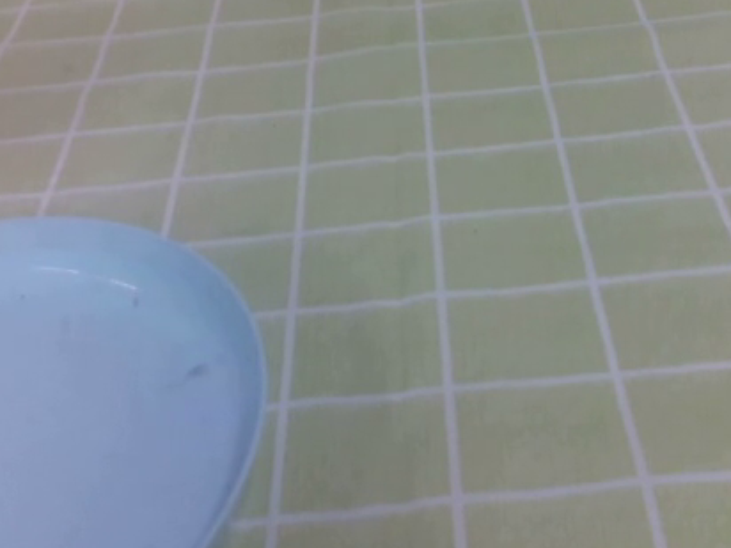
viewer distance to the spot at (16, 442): 317 mm
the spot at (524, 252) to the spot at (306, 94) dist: 133 mm
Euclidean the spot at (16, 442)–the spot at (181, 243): 91 mm
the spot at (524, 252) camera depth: 352 mm
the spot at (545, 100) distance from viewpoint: 417 mm
